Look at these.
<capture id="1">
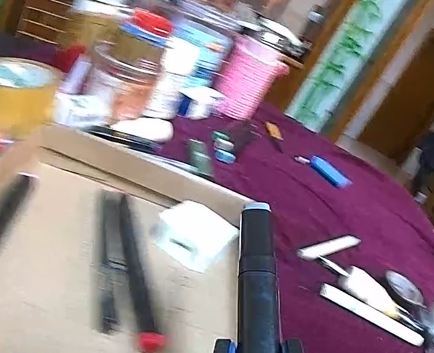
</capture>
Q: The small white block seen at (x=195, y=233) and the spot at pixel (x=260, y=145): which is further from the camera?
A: the spot at pixel (x=260, y=145)
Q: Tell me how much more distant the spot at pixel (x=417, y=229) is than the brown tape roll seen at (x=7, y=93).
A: 13.8 in
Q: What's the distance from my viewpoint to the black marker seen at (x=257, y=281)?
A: 4.9 in
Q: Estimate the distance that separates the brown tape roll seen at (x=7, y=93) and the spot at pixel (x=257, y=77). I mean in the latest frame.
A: 16.2 in
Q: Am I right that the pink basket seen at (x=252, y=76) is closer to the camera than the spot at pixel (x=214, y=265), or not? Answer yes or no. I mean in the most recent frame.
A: no
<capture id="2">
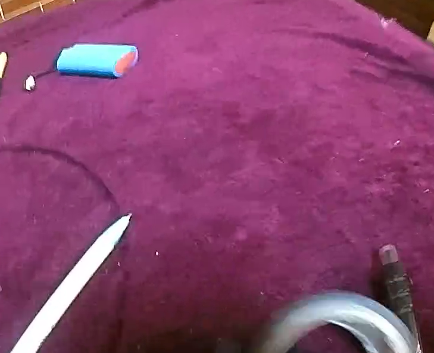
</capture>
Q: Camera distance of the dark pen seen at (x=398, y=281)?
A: 5.1 in
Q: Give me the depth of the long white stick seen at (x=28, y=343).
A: 4.9 in
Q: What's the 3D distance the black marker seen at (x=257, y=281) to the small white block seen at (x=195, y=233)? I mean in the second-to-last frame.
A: 5.9 in
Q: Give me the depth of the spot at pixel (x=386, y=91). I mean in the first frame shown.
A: 180.3 in
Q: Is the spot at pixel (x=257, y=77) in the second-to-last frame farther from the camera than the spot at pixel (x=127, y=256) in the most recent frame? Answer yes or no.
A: yes
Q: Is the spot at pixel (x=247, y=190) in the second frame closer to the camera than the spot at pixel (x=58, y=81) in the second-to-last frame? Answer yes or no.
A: yes
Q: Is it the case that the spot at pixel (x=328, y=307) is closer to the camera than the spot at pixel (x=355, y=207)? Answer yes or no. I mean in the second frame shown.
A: yes
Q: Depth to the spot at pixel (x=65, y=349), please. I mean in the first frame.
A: 6.6 in
